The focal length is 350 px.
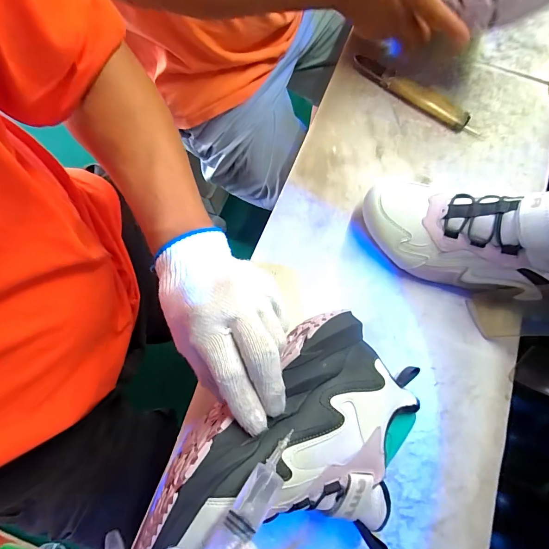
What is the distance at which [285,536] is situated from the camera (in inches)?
12.52

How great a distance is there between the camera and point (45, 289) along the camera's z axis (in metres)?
0.325

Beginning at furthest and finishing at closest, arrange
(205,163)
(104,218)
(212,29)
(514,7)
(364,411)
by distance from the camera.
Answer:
1. (205,163)
2. (212,29)
3. (104,218)
4. (514,7)
5. (364,411)

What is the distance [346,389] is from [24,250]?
0.931 ft

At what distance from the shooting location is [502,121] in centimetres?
45.8

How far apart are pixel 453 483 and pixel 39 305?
16.50 inches

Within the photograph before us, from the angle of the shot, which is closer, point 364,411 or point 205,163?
point 364,411

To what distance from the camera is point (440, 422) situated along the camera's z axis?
347mm

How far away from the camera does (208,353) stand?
25.2 cm

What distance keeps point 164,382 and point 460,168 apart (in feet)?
1.796

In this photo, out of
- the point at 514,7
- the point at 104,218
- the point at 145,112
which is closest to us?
the point at 145,112

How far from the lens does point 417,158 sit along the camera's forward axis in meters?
0.440

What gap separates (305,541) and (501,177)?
1.491 feet

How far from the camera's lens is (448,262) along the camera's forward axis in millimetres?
357

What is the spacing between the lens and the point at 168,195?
32.1 centimetres

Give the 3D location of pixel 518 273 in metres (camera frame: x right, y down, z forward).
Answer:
(0.231, -0.001, 0.335)

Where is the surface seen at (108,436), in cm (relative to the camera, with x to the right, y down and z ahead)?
(-22.2, 21.7, 47.3)

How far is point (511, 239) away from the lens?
317 millimetres

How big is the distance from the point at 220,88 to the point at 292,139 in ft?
0.485

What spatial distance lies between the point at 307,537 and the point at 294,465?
110 mm

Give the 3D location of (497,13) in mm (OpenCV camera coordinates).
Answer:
(231, -271, 366)

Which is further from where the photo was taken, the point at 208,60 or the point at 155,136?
the point at 208,60

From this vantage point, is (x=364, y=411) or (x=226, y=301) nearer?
(x=226, y=301)
